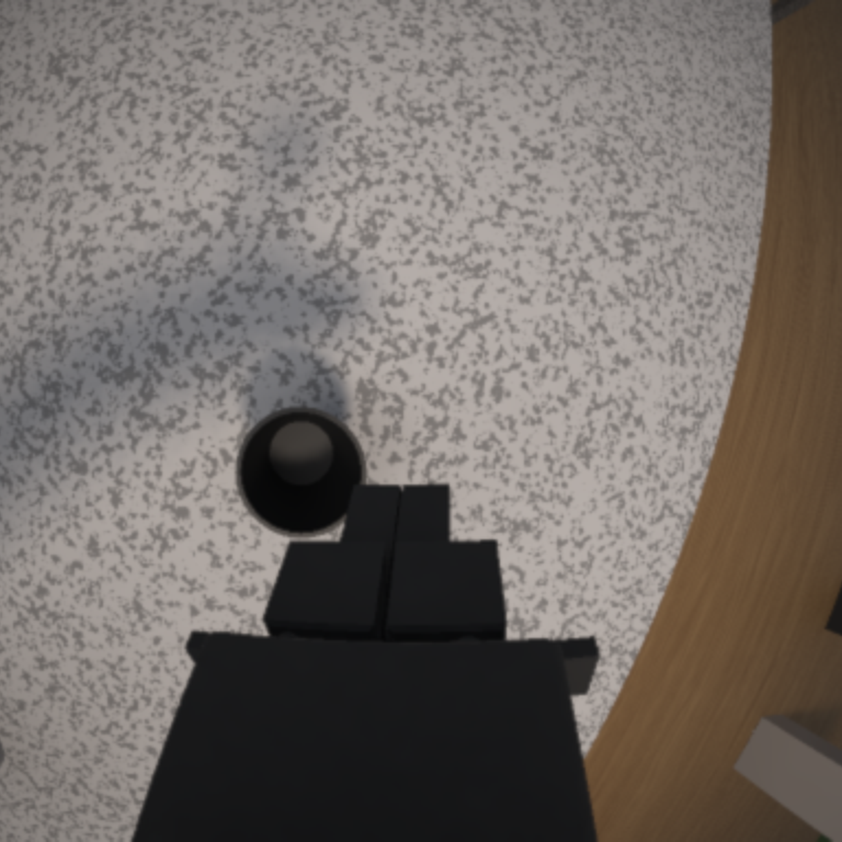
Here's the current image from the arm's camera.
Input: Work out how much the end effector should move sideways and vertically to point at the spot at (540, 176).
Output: Centering the claw on the spot at (540, 176) means moving it 97 mm to the right and 99 mm up.
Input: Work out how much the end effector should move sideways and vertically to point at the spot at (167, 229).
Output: Centering the claw on the spot at (167, 229) means moving it 199 mm to the left and 74 mm up.
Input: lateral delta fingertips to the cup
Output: The sideways correction needed to align the end effector with the cup is 97 mm to the left.
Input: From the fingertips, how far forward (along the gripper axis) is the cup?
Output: The fingertips would draw level with the cup after a forward move of 179 mm.
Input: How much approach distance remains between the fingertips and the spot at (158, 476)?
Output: The fingertips would draw level with the spot at (158, 476) after a forward move of 153 mm.
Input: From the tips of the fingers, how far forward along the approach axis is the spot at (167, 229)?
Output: Looking down the gripper's axis, the fingertips are behind the spot at (167, 229) by 229 mm.
